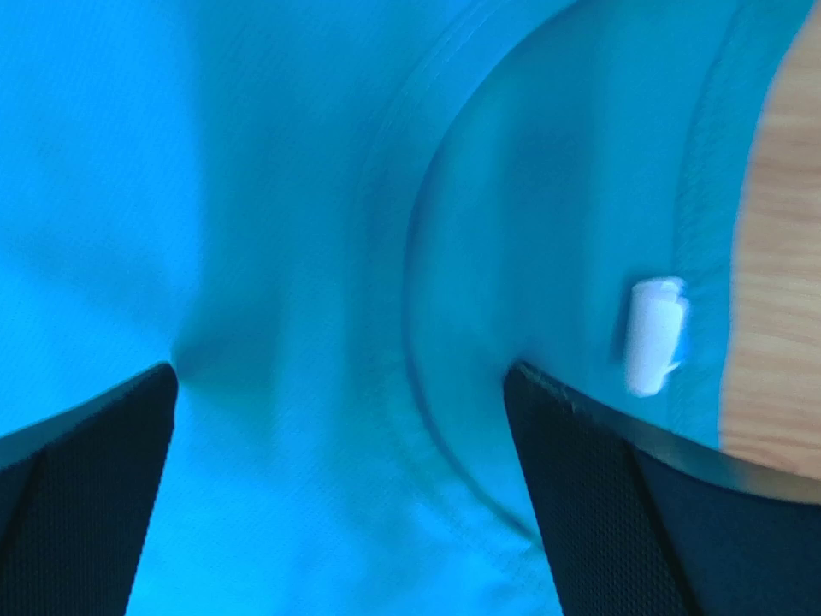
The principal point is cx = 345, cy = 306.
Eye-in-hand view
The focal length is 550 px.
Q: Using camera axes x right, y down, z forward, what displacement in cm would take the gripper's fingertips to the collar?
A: [2.0, -3.0, -0.8]
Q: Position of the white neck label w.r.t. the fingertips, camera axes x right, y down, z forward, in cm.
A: [8.1, -1.0, -0.8]
